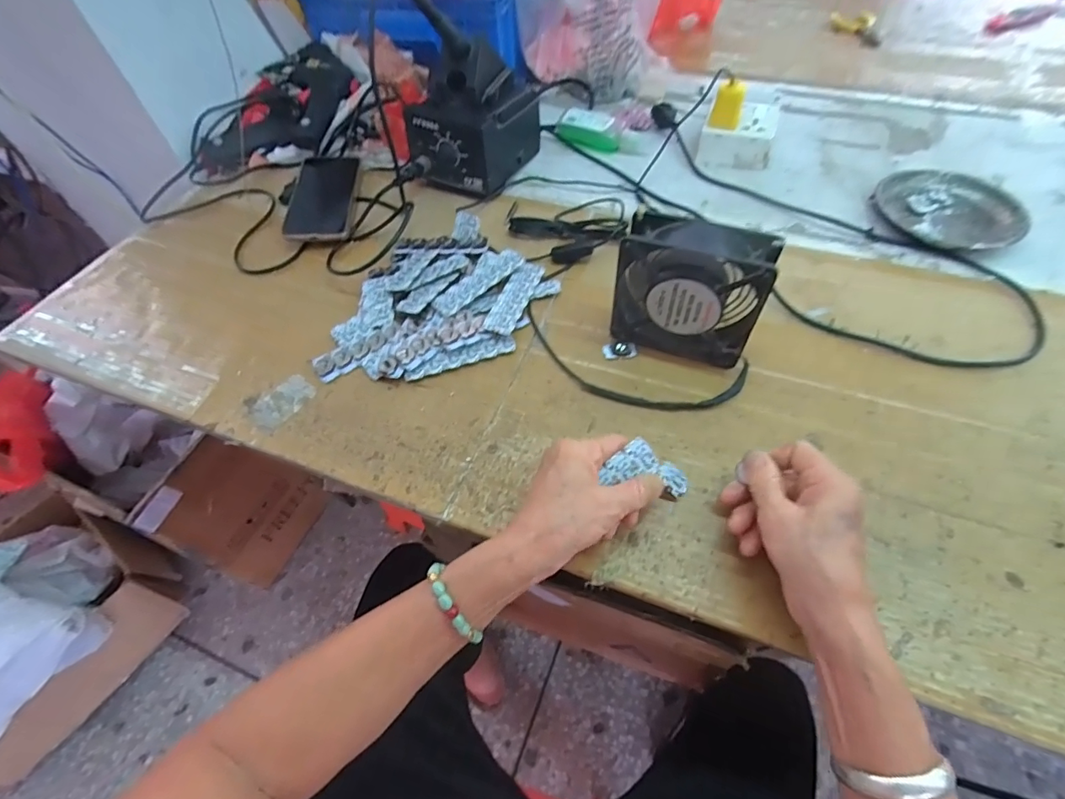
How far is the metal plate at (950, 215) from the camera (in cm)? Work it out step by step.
Edge pixels: (873, 191), (1029, 230)
True size ≈ 17.9 cm
Apparent size = √((1029 - 873)² + (230 - 191)²) = 161 px
Focal length ≈ 480 px
Distance from the camera = focal length × true size / apparent size = 480 × 17.9 / 161 = 53.4 cm
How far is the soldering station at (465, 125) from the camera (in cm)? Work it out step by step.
Edge pixels: (474, 38), (474, 197)
True size ≈ 19.5 cm
Apparent size = 197 - 38 = 159 px
Distance from the camera = focal length × true size / apparent size = 480 × 19.5 / 159 = 58.9 cm
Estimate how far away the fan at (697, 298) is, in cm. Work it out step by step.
Edge pixels: (617, 259), (770, 294)
True size ≈ 13.6 cm
Apparent size = √((770 - 617)² + (294 - 259)²) = 157 px
Distance from the camera = focal length × true size / apparent size = 480 × 13.6 / 157 = 41.6 cm
